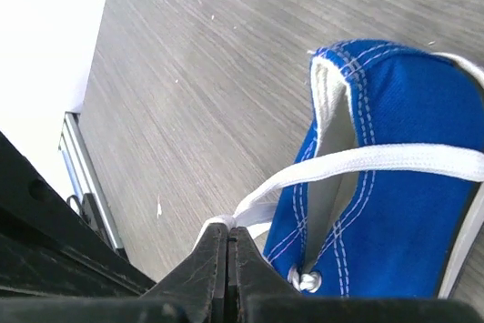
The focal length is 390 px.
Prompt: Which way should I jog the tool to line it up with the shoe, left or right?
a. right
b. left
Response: a.

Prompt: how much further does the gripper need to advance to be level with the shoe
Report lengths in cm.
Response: 1.4 centimeters

